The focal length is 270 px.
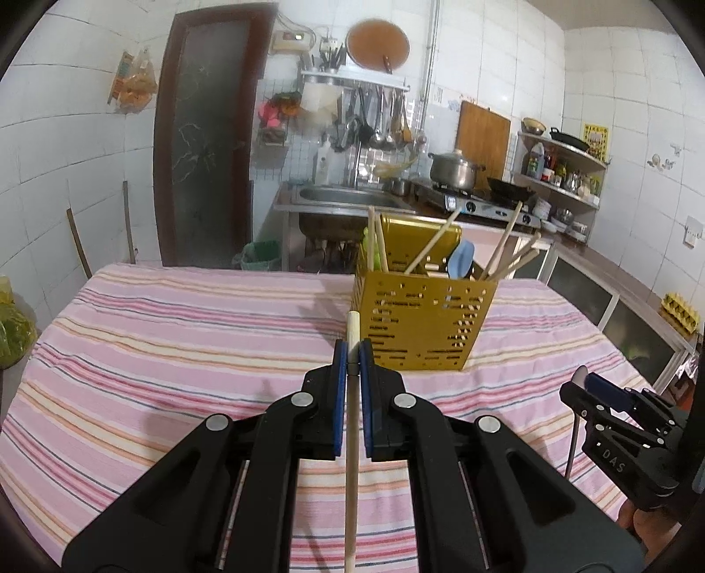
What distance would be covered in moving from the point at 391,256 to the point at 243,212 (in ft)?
4.57

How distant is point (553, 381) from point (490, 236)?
1.10 m

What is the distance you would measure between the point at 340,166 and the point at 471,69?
113.7 cm

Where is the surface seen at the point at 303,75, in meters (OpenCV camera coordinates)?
(-0.250, -1.055, 1.087)

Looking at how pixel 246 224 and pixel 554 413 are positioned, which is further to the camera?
pixel 246 224

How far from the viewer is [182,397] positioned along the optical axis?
0.727ft

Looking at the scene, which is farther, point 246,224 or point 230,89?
point 246,224

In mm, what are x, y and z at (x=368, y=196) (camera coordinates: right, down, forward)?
(75, -409, 1279)

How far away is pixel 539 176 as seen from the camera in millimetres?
1479

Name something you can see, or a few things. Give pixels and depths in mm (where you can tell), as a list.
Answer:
- sink (344, 199)
- yellow perforated utensil holder (423, 322): 284 mm
- pink striped cloth (176, 344): 282 mm
- pot (454, 170): 1177 mm
- dark door (203, 132): 1205 mm
- pale wooden chopstick (351, 423): 109 mm

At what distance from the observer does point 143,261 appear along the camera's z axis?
1.45 m

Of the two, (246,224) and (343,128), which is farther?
(246,224)

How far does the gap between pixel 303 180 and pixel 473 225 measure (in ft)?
3.04

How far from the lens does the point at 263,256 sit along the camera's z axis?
1.45 meters

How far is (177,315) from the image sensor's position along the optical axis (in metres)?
0.33

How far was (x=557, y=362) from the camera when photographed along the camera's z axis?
1.098ft

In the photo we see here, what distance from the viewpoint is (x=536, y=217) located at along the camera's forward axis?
1298mm

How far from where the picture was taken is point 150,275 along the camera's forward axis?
39.4 cm
